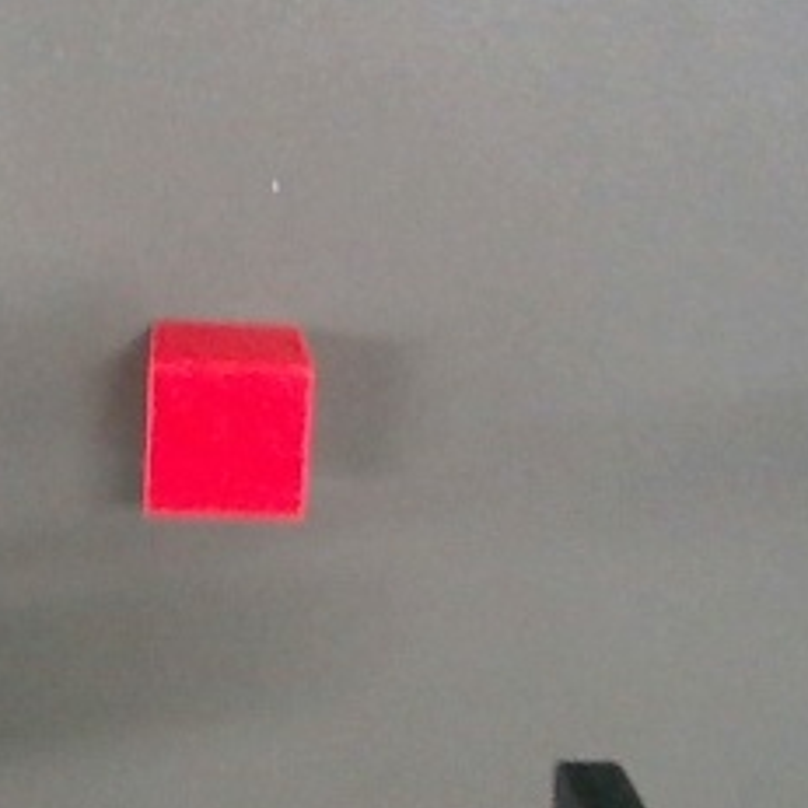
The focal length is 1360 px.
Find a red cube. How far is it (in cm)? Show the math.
Pixel: (232, 386)
Edges: (150, 418), (310, 424)
Apparent size = sqrt((310 - 150)^2 + (424 - 418)^2) = 160 px
True size ≈ 3.5 cm
Depth = focal length * true size / apparent size = 1360 * 3.5 / 160 = 29.8 cm
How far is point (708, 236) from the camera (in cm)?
32.4
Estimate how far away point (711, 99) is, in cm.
31.7
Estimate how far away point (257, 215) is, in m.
0.319
